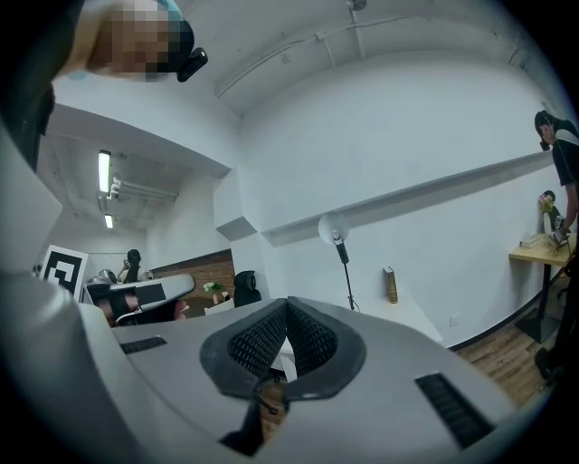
So how far is the spot at x=376, y=120 from the spot at x=258, y=214?
A. 129.7 cm
B. 75.9 cm
A.
Find out if the spot at x=376, y=120 is farther than 61 cm from the camera
A. Yes
B. No
A.
What distance is the spot at x=211, y=285 from the camera at?
A. 232.9 cm
B. 344.8 cm
C. 157.3 cm
C.
Say whether the spot at x=258, y=214 is located less than 300 cm from the camera that shot this.
A. Yes
B. No
A.
Looking at this photo, would you say the spot at x=372, y=116 is nearer to the camera than the spot at x=182, y=286?
A. No
B. Yes
A.
The spot at x=392, y=312 is how far from the camera?
A. 38.2 cm
B. 8.5 cm
C. 80.7 cm
D. 18.0 cm
C.
How far are the spot at x=372, y=116 and the spot at x=309, y=231 from each other?
A. 111.8 cm
B. 60.5 cm
A.
In three-dimensional space, how far apart are the spot at x=182, y=286 and the spot at x=392, y=312?
A. 44.8 cm
B. 213.3 cm
C. 75.4 cm
D. 126.8 cm
D.
